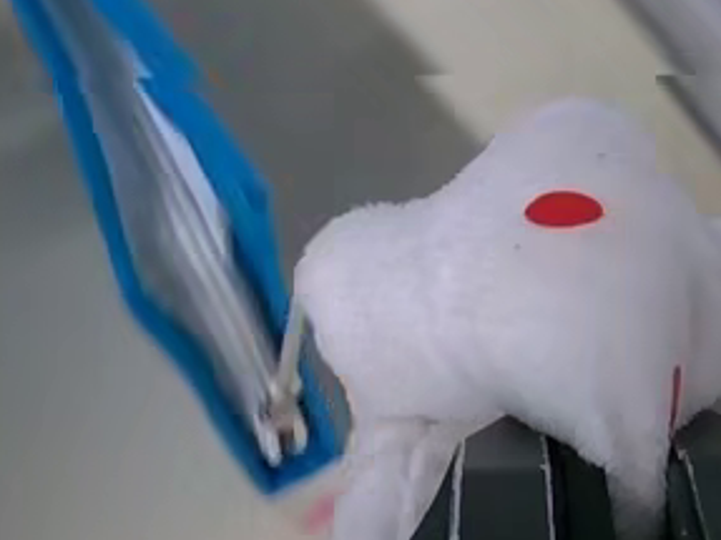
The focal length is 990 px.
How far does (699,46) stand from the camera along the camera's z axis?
0.245 meters

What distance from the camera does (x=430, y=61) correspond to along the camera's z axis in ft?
0.854

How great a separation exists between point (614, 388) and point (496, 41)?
0.199m

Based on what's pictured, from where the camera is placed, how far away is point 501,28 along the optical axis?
0.262 m

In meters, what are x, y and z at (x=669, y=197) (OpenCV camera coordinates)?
(0.027, -0.007, 0.087)

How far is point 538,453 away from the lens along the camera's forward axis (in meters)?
0.077

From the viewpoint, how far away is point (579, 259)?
0.251 feet

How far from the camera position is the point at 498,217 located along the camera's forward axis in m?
0.085

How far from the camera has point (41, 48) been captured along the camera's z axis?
0.199 metres

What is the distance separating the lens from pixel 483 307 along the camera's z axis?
80 mm

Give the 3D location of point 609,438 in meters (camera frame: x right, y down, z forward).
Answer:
(0.019, 0.013, 0.074)

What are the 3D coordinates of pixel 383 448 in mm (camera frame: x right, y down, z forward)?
(2, 18, 97)

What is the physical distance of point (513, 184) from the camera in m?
0.090

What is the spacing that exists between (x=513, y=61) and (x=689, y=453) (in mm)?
191

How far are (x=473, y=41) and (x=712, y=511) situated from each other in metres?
0.208
